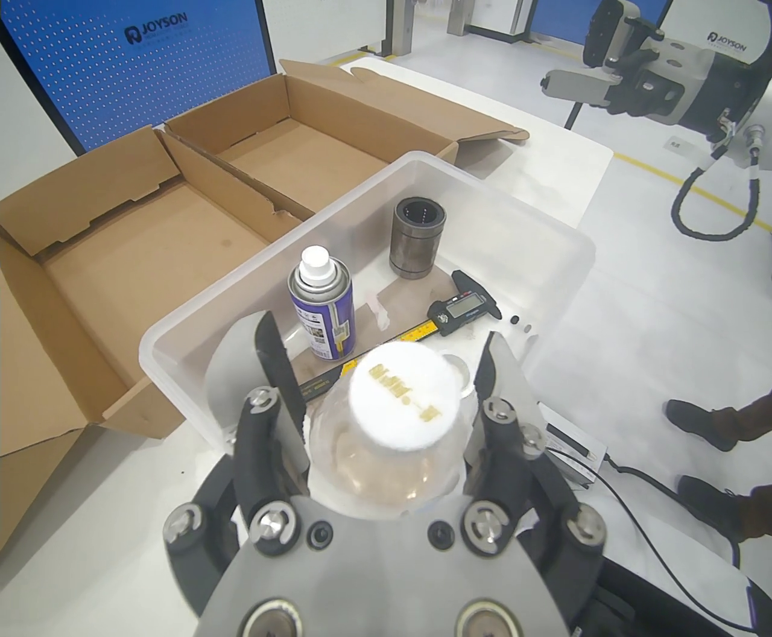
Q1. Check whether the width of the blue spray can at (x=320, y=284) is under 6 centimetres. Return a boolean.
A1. true

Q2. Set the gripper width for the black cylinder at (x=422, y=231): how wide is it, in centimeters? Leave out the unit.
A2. 4.8

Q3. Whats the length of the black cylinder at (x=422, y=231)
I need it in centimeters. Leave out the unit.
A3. 8.3

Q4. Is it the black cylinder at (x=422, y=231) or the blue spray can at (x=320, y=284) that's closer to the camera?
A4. blue spray can

